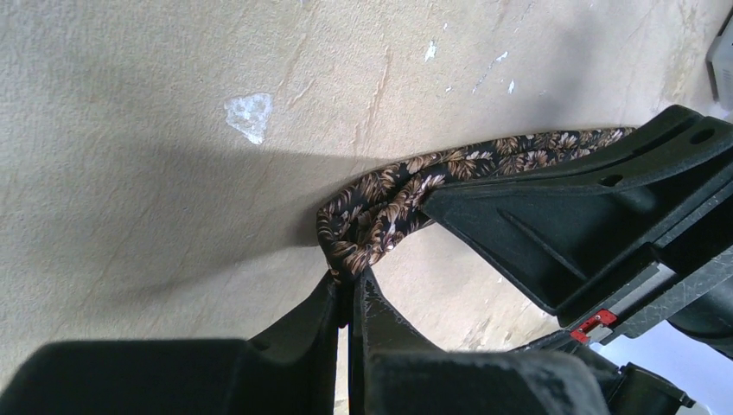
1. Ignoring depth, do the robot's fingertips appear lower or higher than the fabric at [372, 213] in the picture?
lower
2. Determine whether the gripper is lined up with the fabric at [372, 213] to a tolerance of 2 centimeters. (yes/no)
yes
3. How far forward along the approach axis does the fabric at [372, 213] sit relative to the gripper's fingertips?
3 centimeters
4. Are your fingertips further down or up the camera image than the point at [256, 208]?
down
